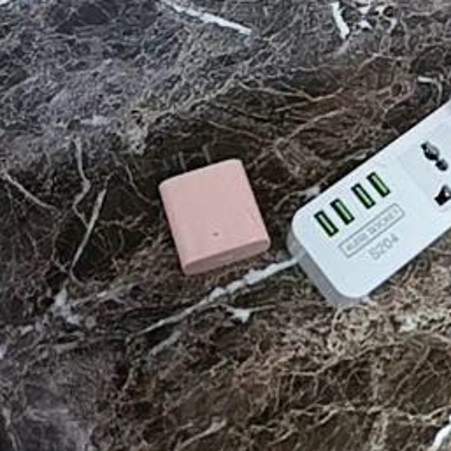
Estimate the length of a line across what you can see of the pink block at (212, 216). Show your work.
Real size ≈ 4.1 cm
Edge pixels: (170, 230), (255, 203)
Size in the image = √((255 − 170)² + (230 − 203)²) = 89 px
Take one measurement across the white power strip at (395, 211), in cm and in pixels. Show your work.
Real size ≈ 4.9 cm
Edge pixels: (359, 165), (424, 248)
Size in the image = √((424 − 359)² + (248 − 165)²) = 105 px
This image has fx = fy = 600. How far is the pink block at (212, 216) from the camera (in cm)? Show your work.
Distance from the camera = focal length × real size ÷ size in the image = 600 × 4.1 ÷ 89 = 27.6 cm
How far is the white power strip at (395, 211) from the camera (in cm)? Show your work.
Distance from the camera = focal length × real size ÷ size in the image = 600 × 4.9 ÷ 105 = 28.0 cm
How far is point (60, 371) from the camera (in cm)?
26.9
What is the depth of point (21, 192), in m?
0.303
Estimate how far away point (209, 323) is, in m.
0.280
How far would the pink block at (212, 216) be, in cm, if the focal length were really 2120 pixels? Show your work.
Distance from the camera = focal length × real size ÷ size in the image = 2120 × 4.1 ÷ 89 = 97.7 cm
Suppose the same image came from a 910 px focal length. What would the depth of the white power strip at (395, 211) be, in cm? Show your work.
Distance from the camera = focal length × real size ÷ size in the image = 910 × 4.9 ÷ 105 = 42.5 cm
